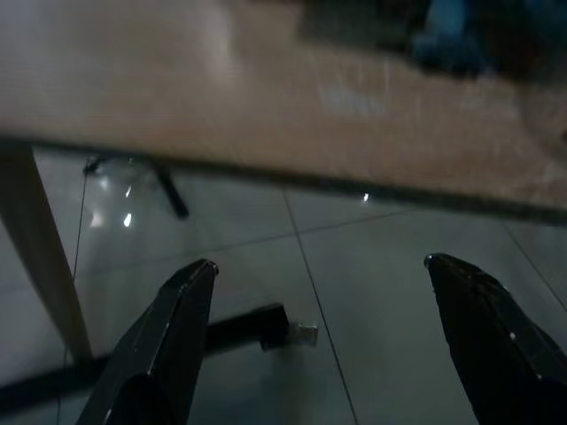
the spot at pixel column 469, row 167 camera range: 12.3 centimetres
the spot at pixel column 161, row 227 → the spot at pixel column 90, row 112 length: 84.7 centimetres
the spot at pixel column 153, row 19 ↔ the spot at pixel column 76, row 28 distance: 3.7 centimetres
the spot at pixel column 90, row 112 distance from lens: 13.7 centimetres
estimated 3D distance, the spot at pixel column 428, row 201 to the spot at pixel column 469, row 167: 2.0 centimetres
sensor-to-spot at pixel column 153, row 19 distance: 18.3 centimetres
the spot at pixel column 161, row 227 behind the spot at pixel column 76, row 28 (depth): 76.7 centimetres
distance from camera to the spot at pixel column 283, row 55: 16.4 centimetres
